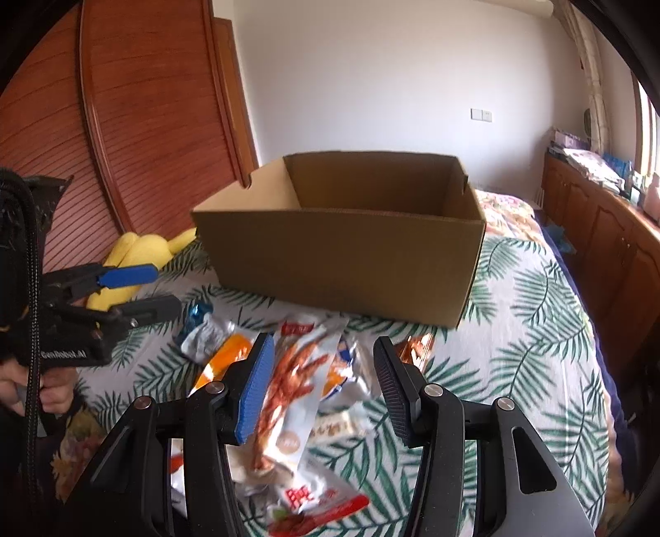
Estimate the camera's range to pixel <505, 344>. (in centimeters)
It's 20.2 centimeters away.
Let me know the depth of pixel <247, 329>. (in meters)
Pixel <247, 329> sits about 0.272 meters away.
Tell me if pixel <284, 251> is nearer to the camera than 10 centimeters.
No.
